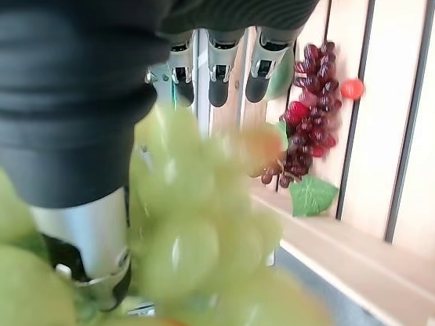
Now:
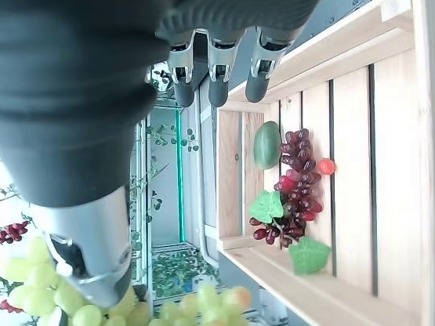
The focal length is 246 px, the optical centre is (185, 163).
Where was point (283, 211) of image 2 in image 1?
[288, 145]
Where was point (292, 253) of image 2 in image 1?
[293, 193]
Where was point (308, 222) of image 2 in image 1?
[315, 160]
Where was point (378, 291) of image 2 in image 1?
[393, 237]
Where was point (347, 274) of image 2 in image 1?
[354, 218]
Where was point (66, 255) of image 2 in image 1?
on the gripper
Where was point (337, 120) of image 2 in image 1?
[377, 25]
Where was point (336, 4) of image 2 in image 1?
out of view
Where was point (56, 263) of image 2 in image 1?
on the gripper
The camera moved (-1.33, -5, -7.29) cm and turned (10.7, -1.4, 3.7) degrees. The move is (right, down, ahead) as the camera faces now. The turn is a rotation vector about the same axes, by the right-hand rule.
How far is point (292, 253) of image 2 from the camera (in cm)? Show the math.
In image 1: (293, 193)
Lens distortion: small
With the camera's turn undone = (293, 193) rotated by (-10.7, 1.4, -3.7) degrees = (308, 234)
Parallax in y = 234 − 253 = -19 px
Pixels from centre = 234 − 163 = 71 px
Depth = (focal length × move down − pixels from centre × move ahead) ÷ parallax = (246 × (-5) − 71 × (-7.29)) ÷ (-19) = (-1230 − (-517.59)) ÷ (-19) = -712.41 ÷ (-19) = 37.5 cm
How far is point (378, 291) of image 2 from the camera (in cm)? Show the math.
In image 1: (393, 237)
Lens distortion: small
With the camera's turn undone = (393, 237) rotated by (-10.7, 1.4, -3.7) degrees = (426, 277)
Parallax in x = 426 − 378 = 48 px
Pixels from centre = 426 − 185 = 241 px
Depth = (focal length × move right − pixels from centre × move ahead) ÷ parallax = (246 × (-1.33) − 241 × (-7.29)) ÷ 48 = (-327.18 − (-1756.89)) ÷ 48 = 1429.71 ÷ 48 = 29.8 cm
